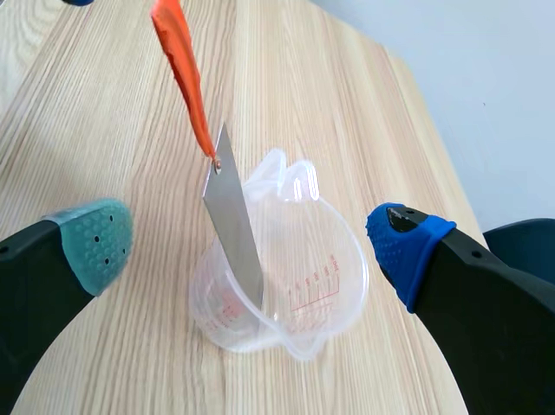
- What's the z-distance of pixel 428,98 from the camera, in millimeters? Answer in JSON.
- {"value_mm": 884}
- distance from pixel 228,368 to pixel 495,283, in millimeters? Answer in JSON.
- {"value_mm": 191}
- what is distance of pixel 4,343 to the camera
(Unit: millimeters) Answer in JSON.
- {"value_mm": 71}
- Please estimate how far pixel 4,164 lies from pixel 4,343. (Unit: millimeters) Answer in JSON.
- {"value_mm": 192}
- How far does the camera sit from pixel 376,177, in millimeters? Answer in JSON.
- {"value_mm": 422}
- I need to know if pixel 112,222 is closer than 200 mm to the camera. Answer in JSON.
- {"value": true}
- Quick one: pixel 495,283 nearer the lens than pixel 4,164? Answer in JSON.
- {"value": true}
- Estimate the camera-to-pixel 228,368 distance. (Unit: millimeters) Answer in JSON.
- {"value_mm": 219}
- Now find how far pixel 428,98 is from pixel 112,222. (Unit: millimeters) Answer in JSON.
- {"value_mm": 936}
